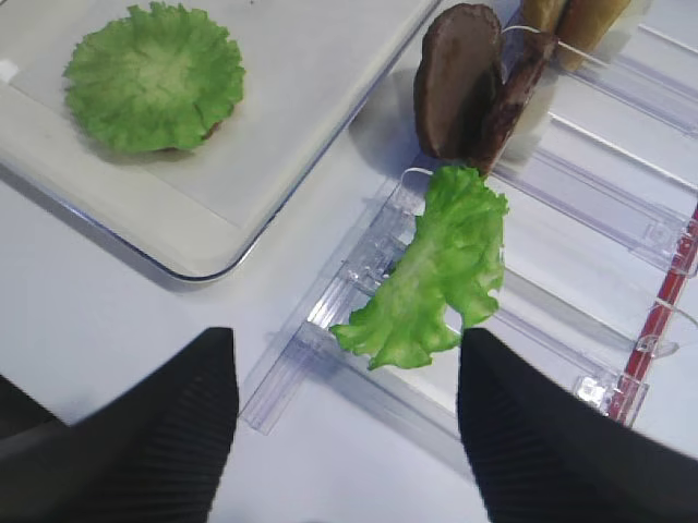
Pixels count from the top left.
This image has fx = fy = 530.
Depth-wise, along the approach, the ruffled green lettuce at (x=156, y=76) lies in front of the fingers by 26.6 centimeters.
To bring the tool in line with the ruffled green lettuce at (x=156, y=76), nudge it left.
Per the wrist feed, pointing the jaws at the ruffled green lettuce at (x=156, y=76) needs a move up.
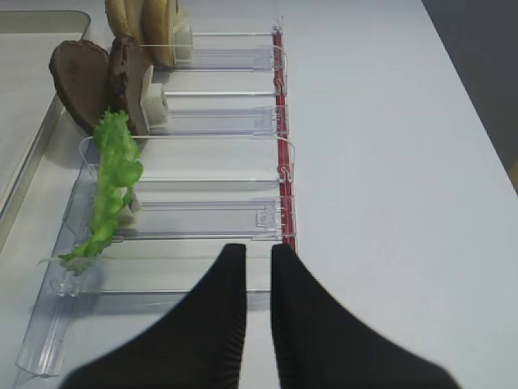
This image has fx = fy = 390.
Depth-wise, along the approach, the lettuce lies in front of the fingers by 12.9 centimeters.
To bring the tool in line with the lettuce, nudge it left.
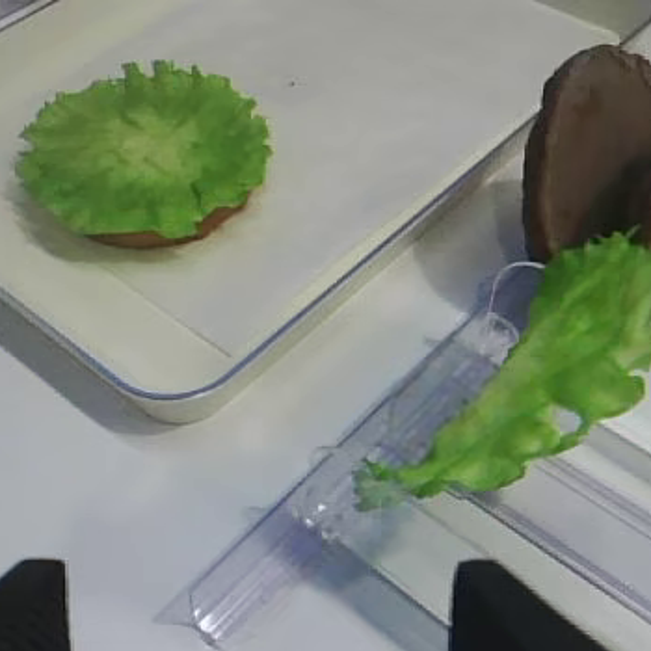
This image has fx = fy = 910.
Depth-wise, along the approach, the ruffled green lettuce at (x=136, y=153) lies in front of the fingers by 32.9 centimeters.
To bring the tool in line with the ruffled green lettuce at (x=136, y=153), nudge it left.
